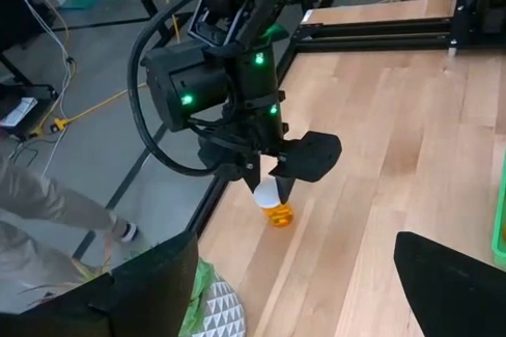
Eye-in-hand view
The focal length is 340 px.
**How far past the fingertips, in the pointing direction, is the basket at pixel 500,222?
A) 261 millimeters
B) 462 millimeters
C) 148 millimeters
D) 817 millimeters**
A

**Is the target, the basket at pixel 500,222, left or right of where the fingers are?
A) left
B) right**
B

